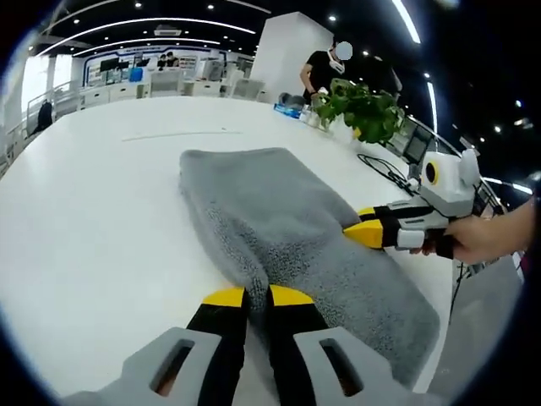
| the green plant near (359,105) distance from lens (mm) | 514 |
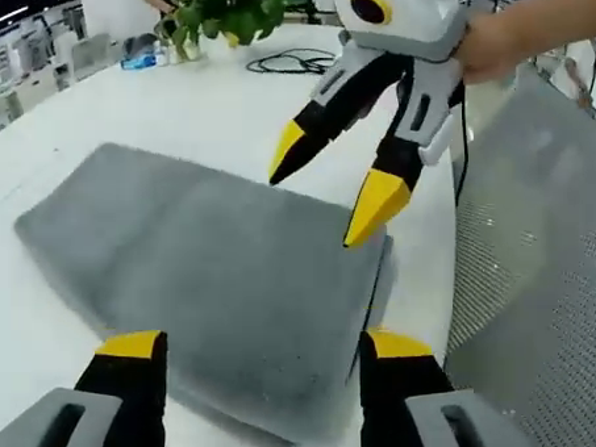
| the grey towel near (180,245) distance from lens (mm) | 207 |
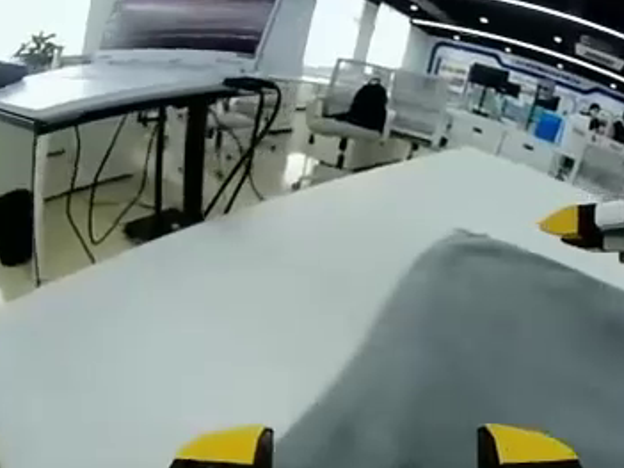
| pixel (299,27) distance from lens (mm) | 3995 |
